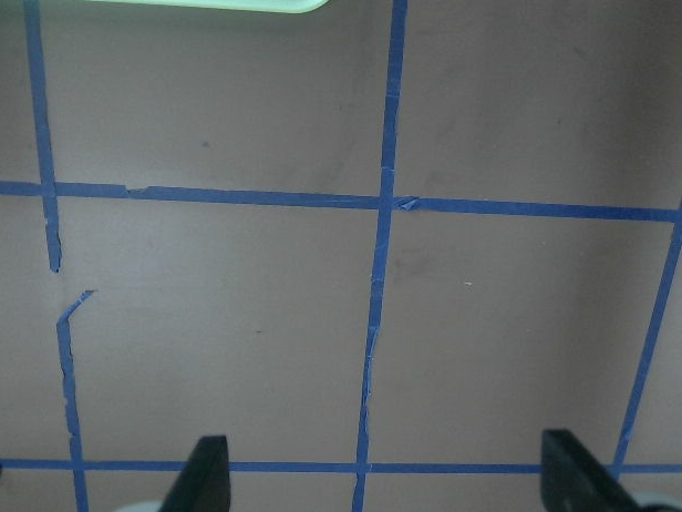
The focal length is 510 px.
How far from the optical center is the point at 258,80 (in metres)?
0.36

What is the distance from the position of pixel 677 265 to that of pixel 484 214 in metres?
0.17

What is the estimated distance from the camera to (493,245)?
15.86 inches

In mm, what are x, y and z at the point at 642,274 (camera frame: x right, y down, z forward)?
(246, 15, 418)

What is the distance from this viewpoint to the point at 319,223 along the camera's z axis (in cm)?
38.9

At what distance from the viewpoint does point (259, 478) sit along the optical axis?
17.97 inches

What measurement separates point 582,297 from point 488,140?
0.510 feet

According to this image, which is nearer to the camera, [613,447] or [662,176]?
[662,176]

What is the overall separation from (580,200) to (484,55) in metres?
0.13

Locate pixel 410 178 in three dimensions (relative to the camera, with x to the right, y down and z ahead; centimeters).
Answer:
(5.2, -5.7, 38.3)

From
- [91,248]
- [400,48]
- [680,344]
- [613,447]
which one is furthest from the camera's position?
[613,447]

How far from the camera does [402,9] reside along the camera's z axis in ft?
1.14

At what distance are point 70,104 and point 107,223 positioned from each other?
0.09 m

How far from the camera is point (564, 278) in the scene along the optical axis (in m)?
0.41

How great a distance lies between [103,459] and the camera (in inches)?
17.37

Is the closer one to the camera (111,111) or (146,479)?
(111,111)

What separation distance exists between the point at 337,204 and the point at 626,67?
0.23m

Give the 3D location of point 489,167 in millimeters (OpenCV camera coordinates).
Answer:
(111, -66, 384)

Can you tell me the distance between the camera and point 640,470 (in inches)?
18.82

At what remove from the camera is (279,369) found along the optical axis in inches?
16.72

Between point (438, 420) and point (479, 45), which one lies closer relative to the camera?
point (479, 45)

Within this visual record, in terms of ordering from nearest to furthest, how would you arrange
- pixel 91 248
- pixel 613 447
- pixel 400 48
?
pixel 400 48 < pixel 91 248 < pixel 613 447

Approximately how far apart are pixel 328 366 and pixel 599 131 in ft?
0.91
